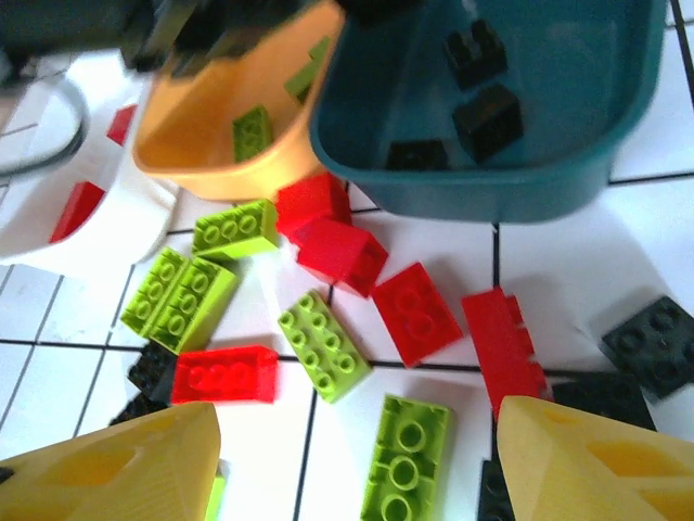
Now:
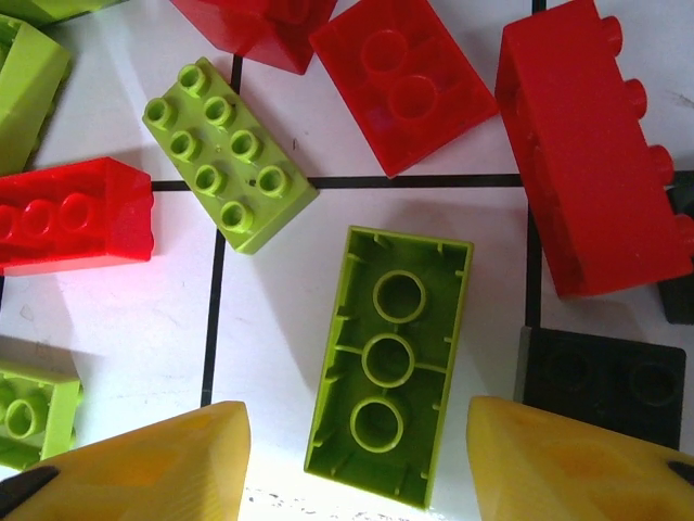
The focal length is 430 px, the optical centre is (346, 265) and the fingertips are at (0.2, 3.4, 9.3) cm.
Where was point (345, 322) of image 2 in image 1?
[382, 450]
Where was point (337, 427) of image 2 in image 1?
[375, 514]
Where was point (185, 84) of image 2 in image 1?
[302, 304]
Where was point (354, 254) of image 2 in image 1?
[387, 410]
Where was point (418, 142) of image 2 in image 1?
[424, 348]
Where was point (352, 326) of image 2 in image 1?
[386, 452]
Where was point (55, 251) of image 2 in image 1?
[223, 395]
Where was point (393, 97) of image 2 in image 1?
[411, 324]
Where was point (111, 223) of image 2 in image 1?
[257, 382]
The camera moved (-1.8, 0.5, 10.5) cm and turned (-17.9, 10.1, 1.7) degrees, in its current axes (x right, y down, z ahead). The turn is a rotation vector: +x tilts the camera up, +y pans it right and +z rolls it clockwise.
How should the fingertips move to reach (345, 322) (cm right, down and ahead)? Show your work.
In image 1: (382, 450)
Lens distortion: small
Corrected for the turn = (382, 450) rotated by (17.9, -10.1, -1.7) degrees = (309, 305)
Disparity in x = 309 - 345 = -36 px
Pixels from centre = 309 - 346 = -37 px
Depth = (focal length × move right - pixels from centre × move ahead) / disparity = (430 × (-1.8) - (-37) × 10.5) / (-36) = (-774 - (-388.5)) / (-36) = -385.5 / (-36) = 10.7 cm
Right of the camera = (x - centre x) × depth / focal length = (345 - 346) × 10.7 / 430 = 0.0 cm
Down from the camera = (y - centre y) × depth / focal length = (322 - 265) × 10.7 / 430 = 1.4 cm
Offset = (right, down, depth) - fingertips = (0.0, 1.4, 10.7) - (0.2, 3.4, 9.3) = (-0.2, -2.0, 1.4) cm
Is that point where the fingertips would close? no
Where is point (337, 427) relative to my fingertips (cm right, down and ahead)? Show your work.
In image 1: (375, 514)
Lens distortion: small
Corrected for the turn = (375, 514) rotated by (17.9, -10.1, -1.7) degrees = (304, 358)
Disparity in y = 358 - 427 = -69 px
Pixels from centre = 358 - 265 = 93 px
Depth = (focal length × move down - pixels from centre × move ahead) / disparity = (430 × 0.5 - 93 × 10.5) / (-69) = (215 - 976.5) / (-69) = -761.5 / (-69) = 11.0 cm
Right of the camera = (x - centre x) × depth / focal length = (337 - 346) × 11.0 / 430 = -0.2 cm
Down from the camera = (y - centre y) × depth / focal length = (427 - 265) × 11.0 / 430 = 4.1 cm
Offset = (right, down, depth) - fingertips = (-0.2, 4.1, 11.0) - (0.2, 3.4, 9.3) = (-0.4, 0.7, 1.7) cm
Is that point where the fingertips would close? maybe
